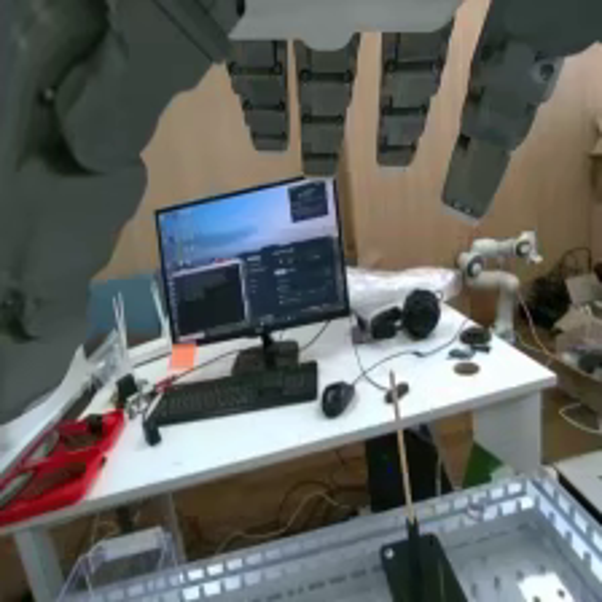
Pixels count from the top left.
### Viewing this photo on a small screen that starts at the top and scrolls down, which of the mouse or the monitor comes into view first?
the monitor

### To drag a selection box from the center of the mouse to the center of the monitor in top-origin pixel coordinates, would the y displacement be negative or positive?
negative

